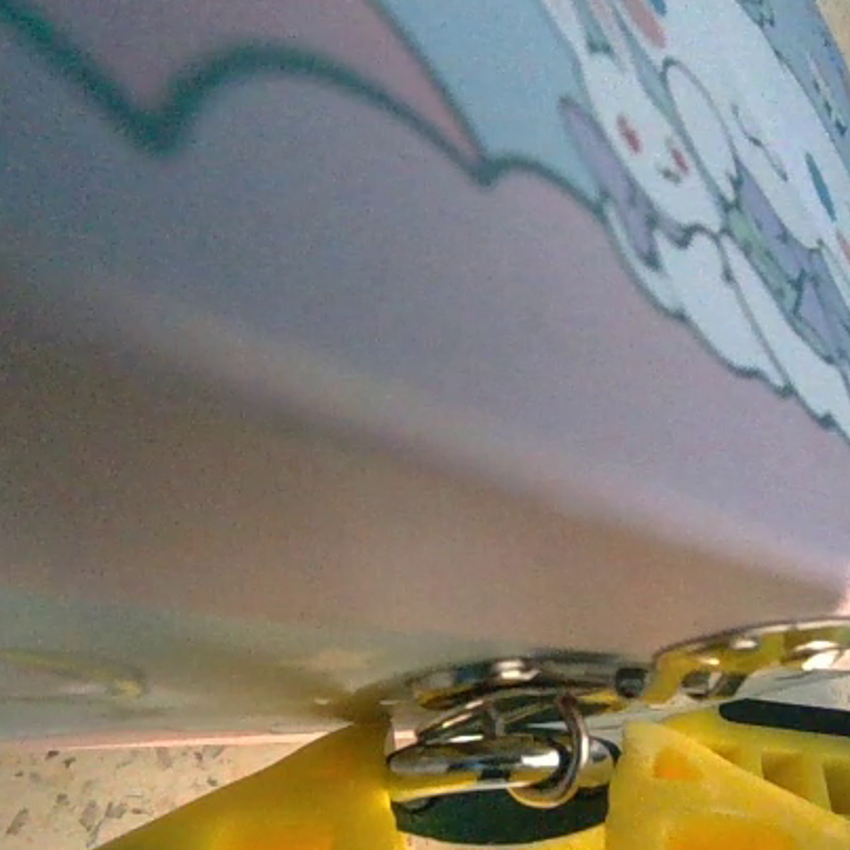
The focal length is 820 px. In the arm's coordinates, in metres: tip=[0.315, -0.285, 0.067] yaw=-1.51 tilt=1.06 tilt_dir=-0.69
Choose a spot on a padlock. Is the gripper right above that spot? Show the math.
Padlock: pixel (488, 756)
Spot straight below the gripper: (502, 777)
Offset right in the picture ≈ -0.011 m
Offset up in the picture ≈ 0.004 m
Picture right, in the arm's axes = (cos(yaw), sin(yaw)) = (cos(-1.51), sin(-1.51)) = (0.061, -0.998)
Picture up, in the arm's axes = (-sin(yaw), cos(yaw)) = (0.998, 0.061)
Move = offset right × picture right + offset up × picture up = -0.011 × (0.061, -0.998) + 0.004 × (0.998, 0.061) = (0.003, 0.011) m
New position = tip + move = (0.315, -0.285) + (0.003, 0.011) = (0.318, -0.274) m
Distance to move = √(0.003² + 0.011²) = 0.011 m
Lined up (within 0.02 m)? 0.011 < 0.02, so yes
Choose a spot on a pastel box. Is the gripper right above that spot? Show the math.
Pastel box: pixel (450, 287)
Spot straight below the gripper: (502, 777)
Offset right in the picture ≈ -0.049 m
Offset up in the picture ≈ 0.031 m
Picture right, in the arm's axes = (cos(yaw), sin(yaw)) = (cos(-1.51), sin(-1.51)) = (0.061, -0.998)
Picture up, in the arm's axes = (-sin(yaw), cos(yaw)) = (0.998, 0.061)
Move = offset right × picture right + offset up × picture up = -0.049 × (0.061, -0.998) + 0.031 × (0.998, 0.061) = (0.028, 0.051) m
New position = tip + move = (0.315, -0.285) + (0.028, 0.051) = (0.343, -0.234) m
Distance to move = √(0.028² + 0.051²) = 0.058 m
Lined up (within 0.02 m)? 0.058 ≥ 0.02, so no
